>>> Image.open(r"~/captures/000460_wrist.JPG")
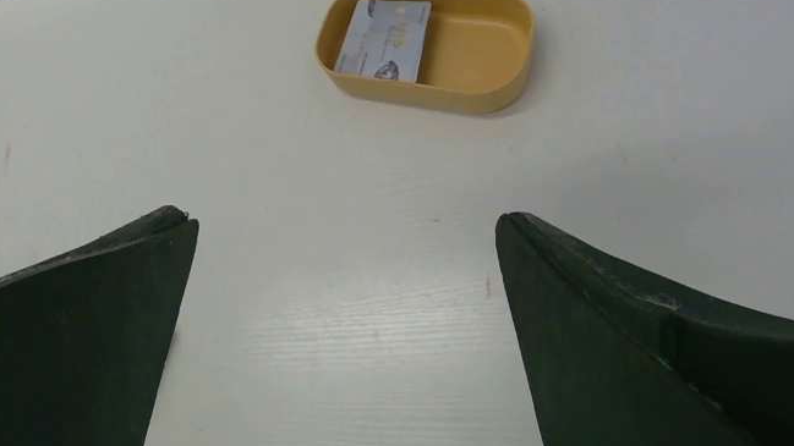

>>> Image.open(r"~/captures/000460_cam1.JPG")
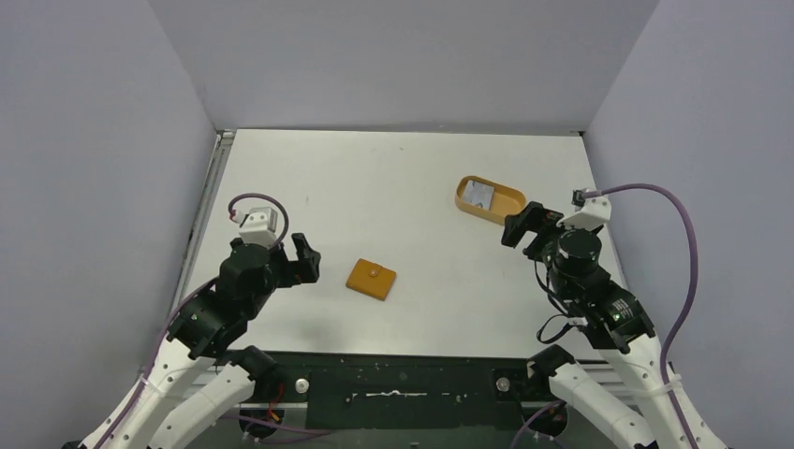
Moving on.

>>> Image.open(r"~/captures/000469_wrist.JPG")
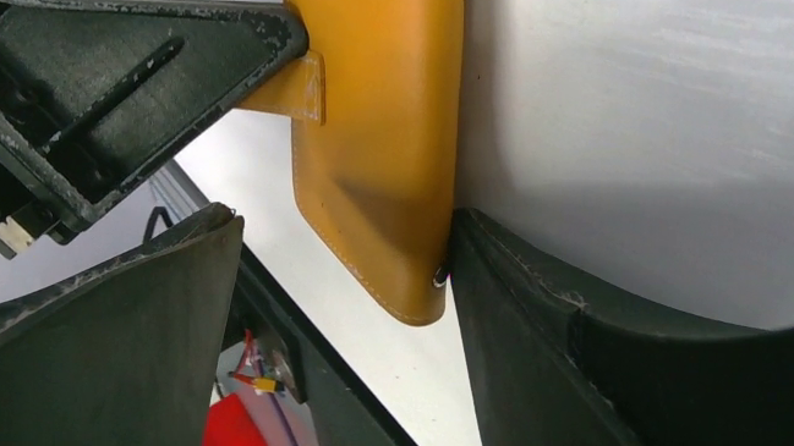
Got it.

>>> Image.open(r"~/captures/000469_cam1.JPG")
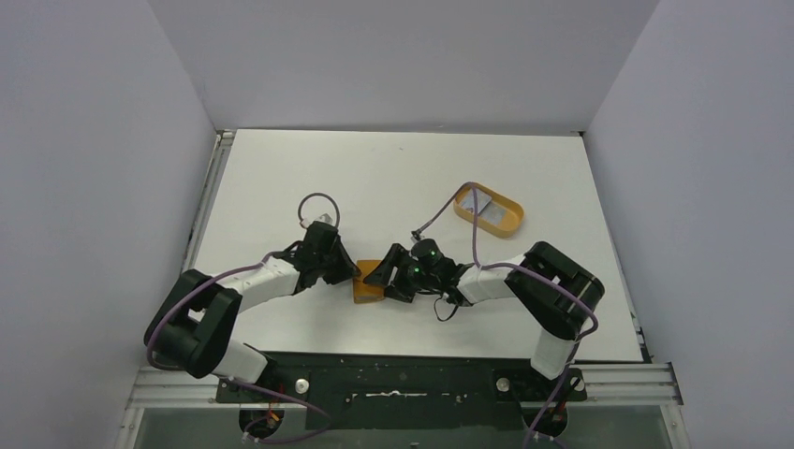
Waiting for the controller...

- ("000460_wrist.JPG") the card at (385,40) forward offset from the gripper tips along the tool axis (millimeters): 303
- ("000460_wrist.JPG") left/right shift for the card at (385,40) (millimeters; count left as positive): -32
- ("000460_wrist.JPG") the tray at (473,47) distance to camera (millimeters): 473
